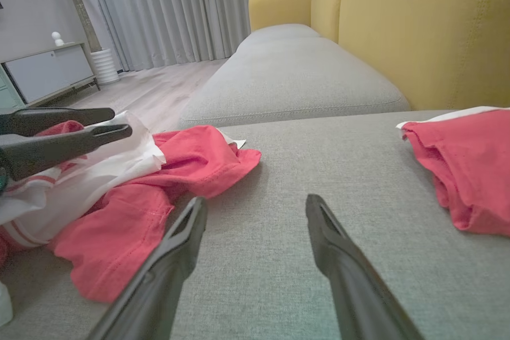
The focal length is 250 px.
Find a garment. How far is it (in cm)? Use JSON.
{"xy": [193, 158], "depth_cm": 23.5}
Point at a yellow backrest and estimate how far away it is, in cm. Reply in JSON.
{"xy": [458, 43], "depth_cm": 43.1}
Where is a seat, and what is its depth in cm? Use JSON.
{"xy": [360, 167], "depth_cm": 24.8}
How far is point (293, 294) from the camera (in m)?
0.152
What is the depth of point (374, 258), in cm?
16.5
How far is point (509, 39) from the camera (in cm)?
38.4
